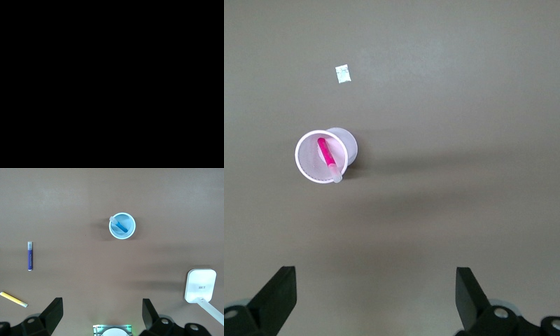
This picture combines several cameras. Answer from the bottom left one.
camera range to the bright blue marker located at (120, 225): 51 cm
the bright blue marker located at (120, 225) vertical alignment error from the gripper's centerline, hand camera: up 12 cm
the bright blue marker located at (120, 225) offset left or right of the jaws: right 4 cm
